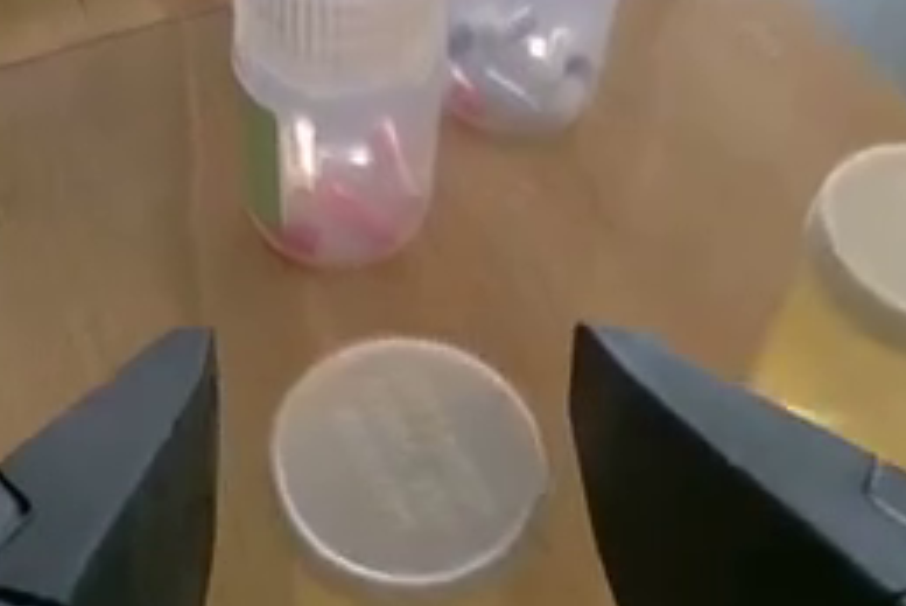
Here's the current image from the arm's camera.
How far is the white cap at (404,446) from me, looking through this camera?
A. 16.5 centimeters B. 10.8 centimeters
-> B. 10.8 centimeters
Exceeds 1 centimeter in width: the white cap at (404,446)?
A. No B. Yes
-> B. Yes
